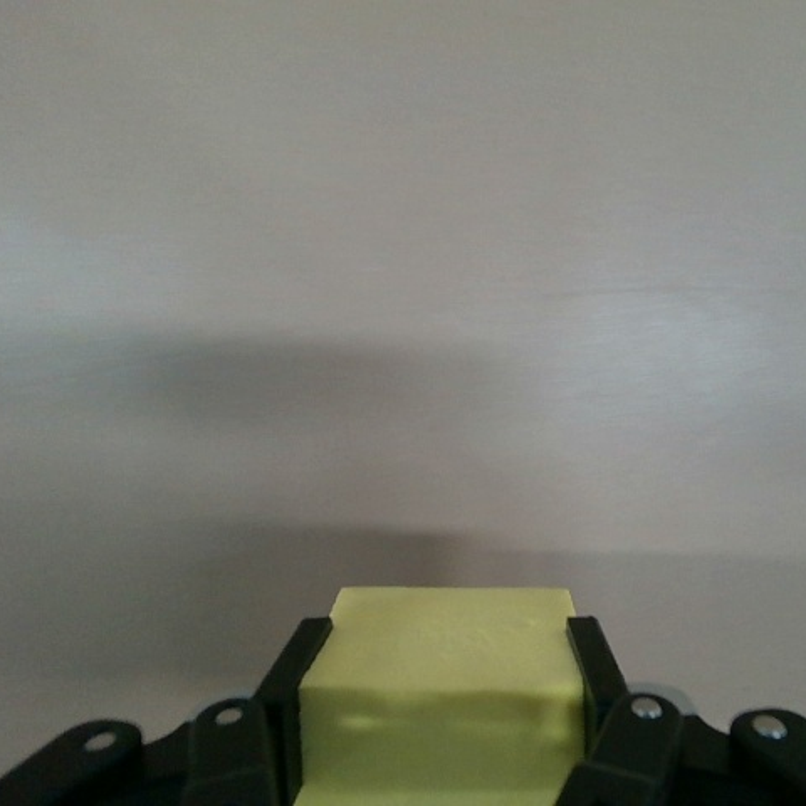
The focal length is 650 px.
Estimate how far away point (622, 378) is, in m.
0.250
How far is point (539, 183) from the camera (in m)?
0.245
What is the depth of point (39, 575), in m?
0.243
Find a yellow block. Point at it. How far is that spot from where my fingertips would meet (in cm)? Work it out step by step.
Where the fingertips would meet: pixel (451, 642), depth ≈ 16.4 cm
Yellow block: pixel (444, 692), depth ≈ 12.4 cm
Ahead = object depth − fingertip depth = 12.4 − 16.4 = -4.0 cm
Right of the fingertips ≈ 0.1 cm
Down from the fingertips ≈ -0.5 cm
Distance = √(ahead² + right² + down²) = √((-4.0)² + 0.1² + (-0.5)²) = 4.0 cm
